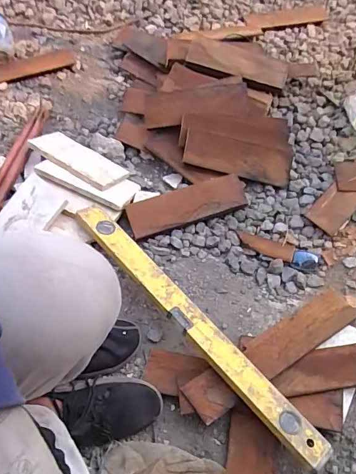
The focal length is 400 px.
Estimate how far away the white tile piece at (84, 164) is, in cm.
87.8
